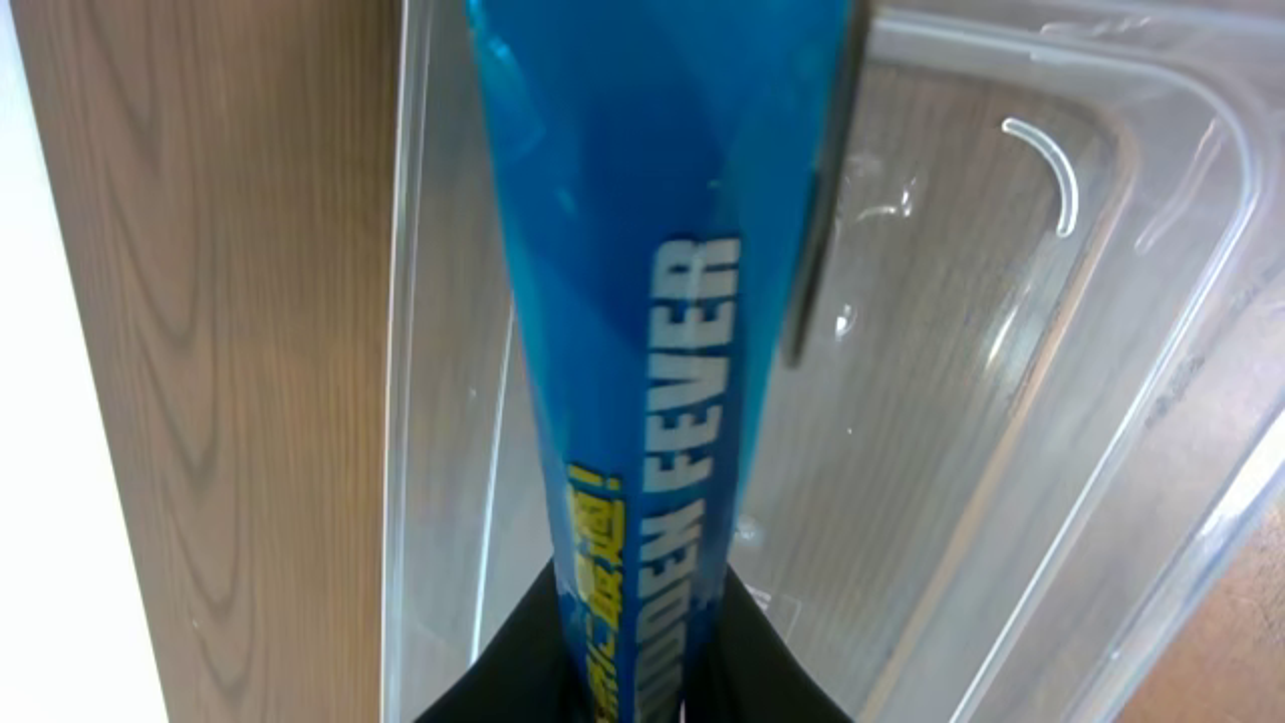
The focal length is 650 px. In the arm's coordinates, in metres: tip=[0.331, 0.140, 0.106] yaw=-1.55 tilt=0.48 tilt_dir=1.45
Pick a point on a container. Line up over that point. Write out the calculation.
Container: at (1018, 454)
Spot straight below the gripper: (821, 351)
Gap right in the picture: about 0.056 m
Gap up in the picture: about -0.020 m
Picture right, in the arm's axes = (cos(yaw), sin(yaw)) = (cos(-1.55), sin(-1.55)) = (0.021, -1.000)
Picture up, in the arm's axes = (-sin(yaw), cos(yaw)) = (1.000, 0.021)
Move = gap right * picture right + gap up * picture up = 0.056 * (0.021, -1.000) + (-0.020) * (1.000, 0.021) = (-0.019, -0.056) m
Goal = tip + move = (0.331, 0.140) + (-0.019, -0.056) = (0.312, 0.084) m
Length of the move = sqrt((-0.019)^2 + (-0.056)^2) = 0.059 m
Lined up already (within 0.02 m)? 0.059 >= 0.02, so no
